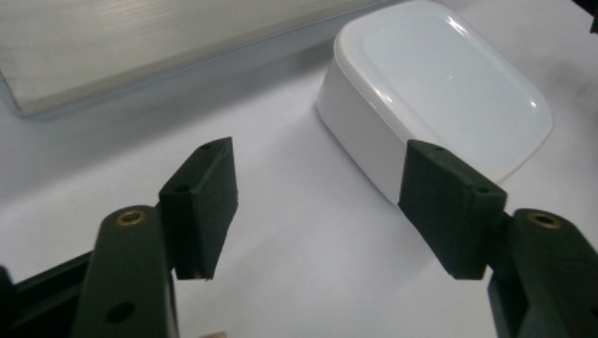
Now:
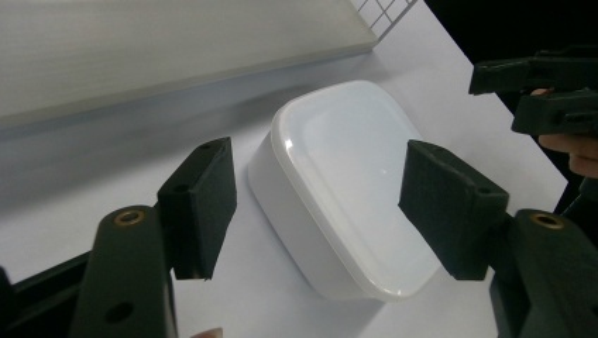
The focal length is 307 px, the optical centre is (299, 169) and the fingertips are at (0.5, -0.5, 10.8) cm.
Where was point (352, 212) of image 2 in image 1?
[422, 111]
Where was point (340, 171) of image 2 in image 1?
[405, 77]
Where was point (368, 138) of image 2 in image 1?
[430, 49]
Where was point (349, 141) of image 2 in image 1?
[411, 52]
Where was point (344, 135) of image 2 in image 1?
[406, 48]
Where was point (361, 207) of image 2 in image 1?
[431, 108]
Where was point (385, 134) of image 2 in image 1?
[447, 43]
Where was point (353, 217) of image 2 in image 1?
[423, 115]
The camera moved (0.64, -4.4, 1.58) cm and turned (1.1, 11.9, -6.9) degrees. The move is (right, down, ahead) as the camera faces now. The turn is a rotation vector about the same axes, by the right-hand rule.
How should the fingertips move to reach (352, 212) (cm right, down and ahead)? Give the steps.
Same point in image 1: (422, 111)
Lens distortion: small
Corrected for the turn = (422, 111) rotated by (-1.1, -11.9, 6.9) degrees = (358, 131)
Shift in y = 131 - 212 = -81 px
Pixels from centre = 131 - 169 = -38 px
Depth = (focal length * move down - pixels from centre * move ahead) / shift = (307 * (-4.4) - (-38) * 1.58) / (-81) = (-1350.8 - (-60.04)) / (-81) = -1290.76 / (-81) = 15.9 cm
Right of the camera = (x - centre x) * depth / focal length = (352 - 299) * 15.9 / 307 = 2.7 cm
Down from the camera = (y - centre y) * depth / focal length = (212 - 169) * 15.9 / 307 = 2.2 cm
Offset = (right, down, depth) - fingertips = (2.7, 2.2, 15.9) - (0.5, -0.5, 10.8) = (2.2, 2.7, 5.1) cm
Between the fingers? no
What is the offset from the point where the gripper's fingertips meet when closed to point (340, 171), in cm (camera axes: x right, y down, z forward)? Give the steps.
Same point in image 1: (405, 77)
Lens distortion: small
Corrected for the turn = (405, 77) rotated by (-1.1, -11.9, 6.9) degrees = (346, 97)
Shift in y = 97 - 171 = -74 px
Pixels from centre = 97 - 169 = -72 px
Depth = (focal length * move down - pixels from centre * move ahead) / shift = (307 * (-4.4) - (-72) * 1.58) / (-74) = (-1350.8 - (-113.76)) / (-74) = -1237.04 / (-74) = 16.7 cm
Right of the camera = (x - centre x) * depth / focal length = (340 - 299) * 16.7 / 307 = 2.2 cm
Down from the camera = (y - centre y) * depth / focal length = (171 - 169) * 16.7 / 307 = 0.1 cm
Offset = (right, down, depth) - fingertips = (2.2, 0.1, 16.7) - (0.5, -0.5, 10.8) = (1.7, 0.6, 5.9) cm
Between the fingers? no
